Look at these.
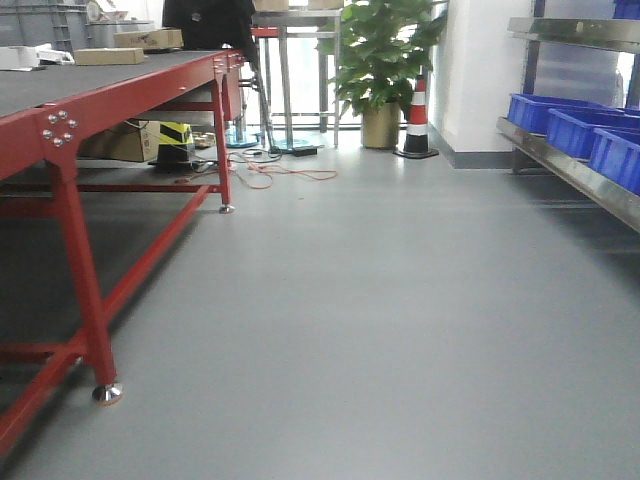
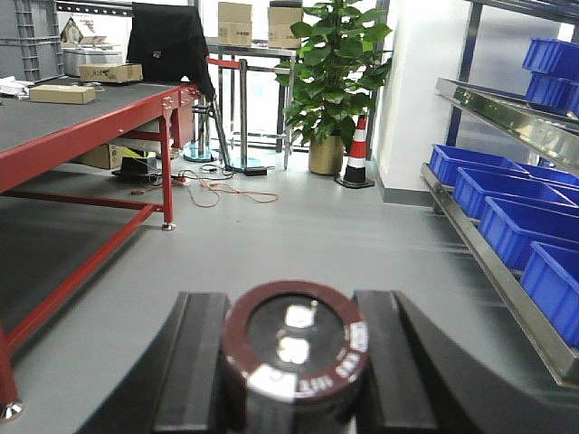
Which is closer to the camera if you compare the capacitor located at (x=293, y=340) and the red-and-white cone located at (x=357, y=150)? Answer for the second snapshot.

The capacitor

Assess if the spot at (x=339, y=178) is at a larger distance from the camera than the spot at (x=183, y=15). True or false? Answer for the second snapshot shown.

True

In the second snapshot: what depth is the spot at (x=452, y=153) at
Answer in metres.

Roughly 2.63 m

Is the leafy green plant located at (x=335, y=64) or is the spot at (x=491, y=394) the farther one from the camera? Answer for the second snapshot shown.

The leafy green plant located at (x=335, y=64)

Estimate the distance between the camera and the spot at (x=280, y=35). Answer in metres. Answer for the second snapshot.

Roughly 3.33 m

